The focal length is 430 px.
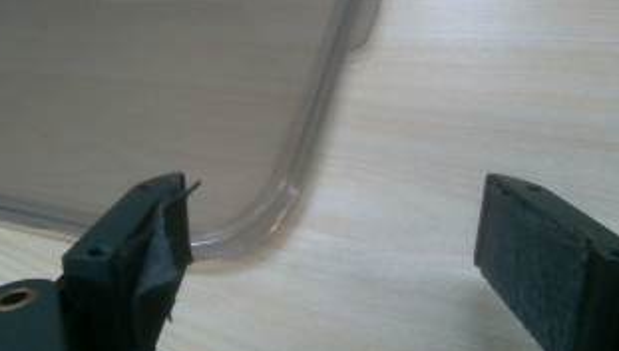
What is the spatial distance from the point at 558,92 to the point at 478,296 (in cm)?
7.5

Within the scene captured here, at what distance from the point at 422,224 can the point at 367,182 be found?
24 millimetres

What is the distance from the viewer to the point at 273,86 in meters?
0.188

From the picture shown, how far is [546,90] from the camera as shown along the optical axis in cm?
14.9

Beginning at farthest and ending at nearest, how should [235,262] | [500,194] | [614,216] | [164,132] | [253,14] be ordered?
1. [253,14]
2. [164,132]
3. [235,262]
4. [614,216]
5. [500,194]

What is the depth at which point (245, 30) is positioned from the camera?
21.1 cm

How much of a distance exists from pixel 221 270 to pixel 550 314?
10.6 centimetres

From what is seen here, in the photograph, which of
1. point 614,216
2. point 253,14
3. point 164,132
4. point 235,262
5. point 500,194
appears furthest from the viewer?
point 253,14

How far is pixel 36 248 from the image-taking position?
0.183m

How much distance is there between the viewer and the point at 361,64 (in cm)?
17.9

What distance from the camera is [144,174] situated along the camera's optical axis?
185 mm

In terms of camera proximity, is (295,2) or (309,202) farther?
(295,2)

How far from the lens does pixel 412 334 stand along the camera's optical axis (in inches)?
4.92

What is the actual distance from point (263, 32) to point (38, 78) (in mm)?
144

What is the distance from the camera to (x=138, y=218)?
7.5 centimetres

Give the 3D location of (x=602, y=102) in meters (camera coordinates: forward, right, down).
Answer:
(0.142, 0.094, -0.023)

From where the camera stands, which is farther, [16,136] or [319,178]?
[16,136]

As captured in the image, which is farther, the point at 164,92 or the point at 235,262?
the point at 164,92

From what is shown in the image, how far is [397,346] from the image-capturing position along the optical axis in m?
0.125

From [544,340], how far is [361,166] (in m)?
0.088

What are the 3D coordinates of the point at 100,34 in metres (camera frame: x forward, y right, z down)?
(0.249, -0.124, -0.083)

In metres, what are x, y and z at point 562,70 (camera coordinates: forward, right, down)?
(0.151, 0.087, -0.036)

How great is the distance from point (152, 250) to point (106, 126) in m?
0.155
